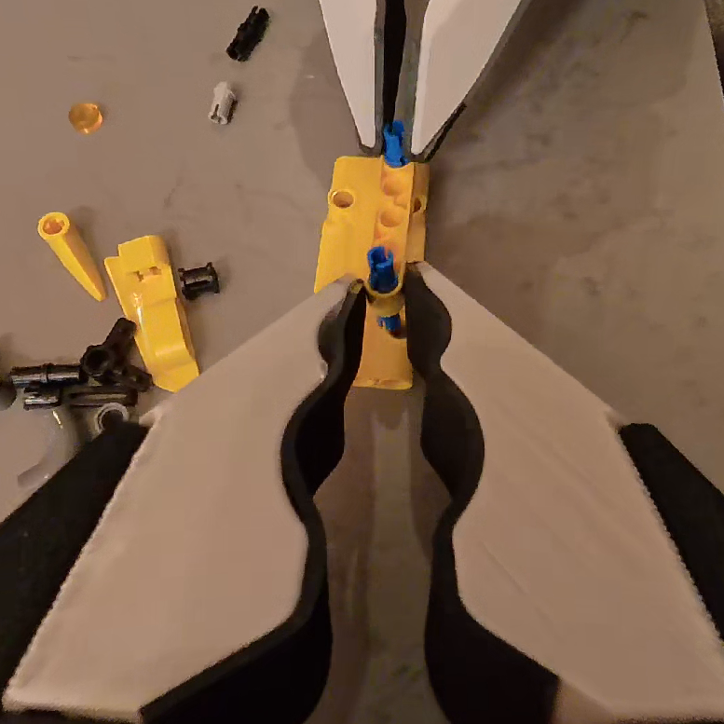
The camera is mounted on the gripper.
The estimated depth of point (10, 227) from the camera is 188 millimeters.
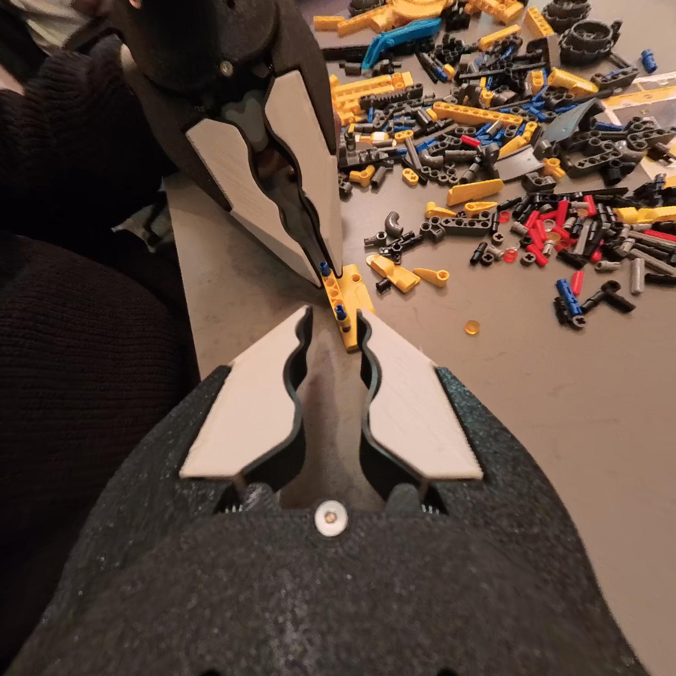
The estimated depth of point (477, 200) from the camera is 205 millimeters.
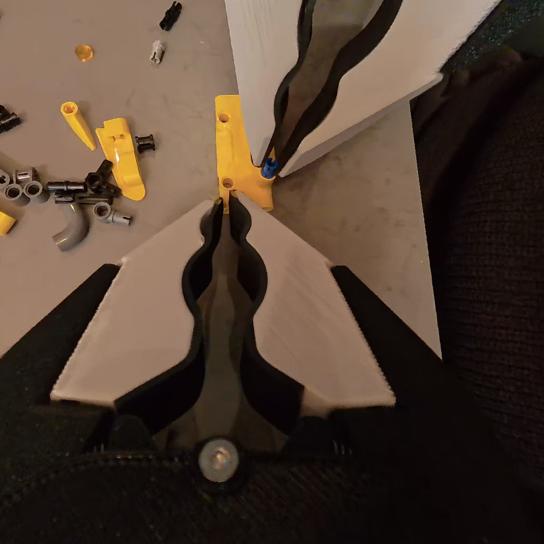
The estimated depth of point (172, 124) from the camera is 158 millimeters.
